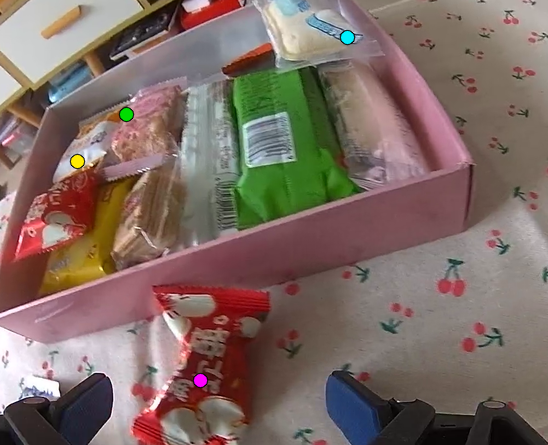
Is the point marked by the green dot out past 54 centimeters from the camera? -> No
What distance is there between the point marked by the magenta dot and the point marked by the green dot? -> 18.4 centimeters
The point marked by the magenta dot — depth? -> 14.9 centimeters
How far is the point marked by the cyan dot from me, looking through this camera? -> 18.6 centimeters
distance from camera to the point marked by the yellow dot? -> 24.7 centimeters
